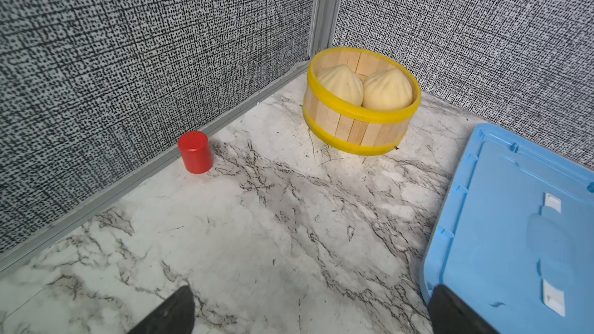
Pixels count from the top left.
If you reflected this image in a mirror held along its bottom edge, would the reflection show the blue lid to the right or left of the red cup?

right

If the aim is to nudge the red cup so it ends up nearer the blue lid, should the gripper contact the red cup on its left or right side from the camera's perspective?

left

